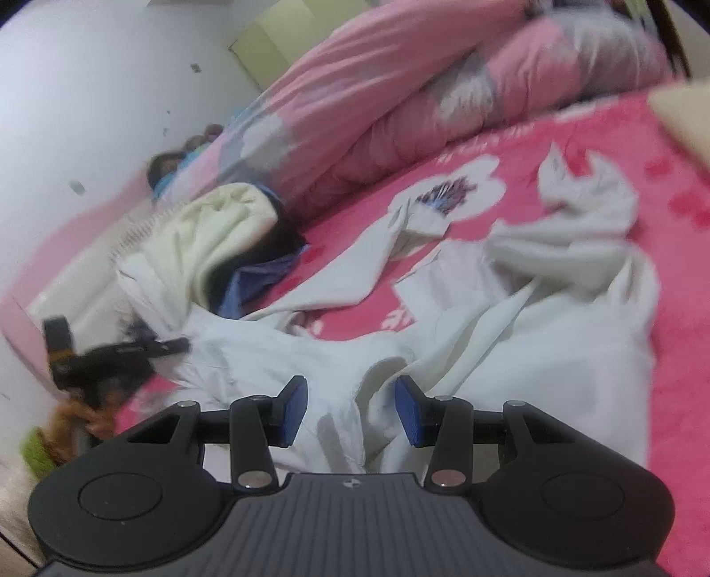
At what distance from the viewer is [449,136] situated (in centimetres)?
58.8

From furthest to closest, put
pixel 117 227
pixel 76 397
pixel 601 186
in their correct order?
pixel 117 227 → pixel 76 397 → pixel 601 186

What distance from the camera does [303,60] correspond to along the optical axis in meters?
0.542

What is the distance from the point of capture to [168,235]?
0.604m

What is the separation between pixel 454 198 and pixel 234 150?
490 mm

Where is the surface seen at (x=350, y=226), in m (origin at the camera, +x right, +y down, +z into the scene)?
(-0.004, -0.146, 0.598)

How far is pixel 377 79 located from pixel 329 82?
93 mm

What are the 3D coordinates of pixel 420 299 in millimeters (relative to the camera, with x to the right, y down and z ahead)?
(61, -6, 297)

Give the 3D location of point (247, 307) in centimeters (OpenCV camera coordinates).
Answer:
(-18.7, 0.3, 57.3)

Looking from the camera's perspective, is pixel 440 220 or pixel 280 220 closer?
pixel 440 220

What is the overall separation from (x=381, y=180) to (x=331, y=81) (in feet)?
0.816

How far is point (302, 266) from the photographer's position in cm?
58.8

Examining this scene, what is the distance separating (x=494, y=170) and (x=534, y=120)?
21.7 centimetres

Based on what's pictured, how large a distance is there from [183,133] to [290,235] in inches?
57.67

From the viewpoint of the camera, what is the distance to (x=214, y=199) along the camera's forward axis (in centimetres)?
64.4

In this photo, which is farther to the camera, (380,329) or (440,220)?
(440,220)

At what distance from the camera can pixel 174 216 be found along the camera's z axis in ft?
2.132

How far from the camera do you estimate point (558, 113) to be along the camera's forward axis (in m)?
0.474

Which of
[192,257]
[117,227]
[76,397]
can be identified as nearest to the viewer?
[76,397]

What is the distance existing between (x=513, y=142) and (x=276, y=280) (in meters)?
0.500

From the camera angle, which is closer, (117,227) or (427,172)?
(427,172)

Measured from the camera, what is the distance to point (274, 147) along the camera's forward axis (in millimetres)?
612

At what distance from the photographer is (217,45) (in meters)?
1.740
